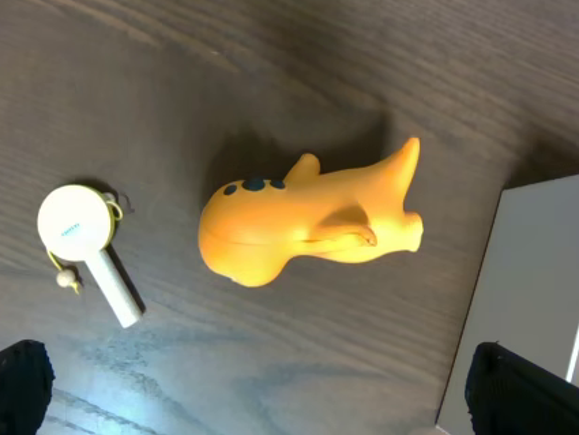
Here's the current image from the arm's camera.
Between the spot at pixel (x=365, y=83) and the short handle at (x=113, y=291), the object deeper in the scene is the spot at pixel (x=365, y=83).
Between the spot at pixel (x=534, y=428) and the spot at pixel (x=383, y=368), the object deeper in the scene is the spot at pixel (x=383, y=368).
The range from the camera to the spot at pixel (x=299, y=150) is 329 mm.
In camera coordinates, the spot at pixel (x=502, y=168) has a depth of 361 mm.
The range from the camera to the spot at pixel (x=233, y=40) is 326 mm.
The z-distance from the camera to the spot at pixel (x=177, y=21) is 319 mm.
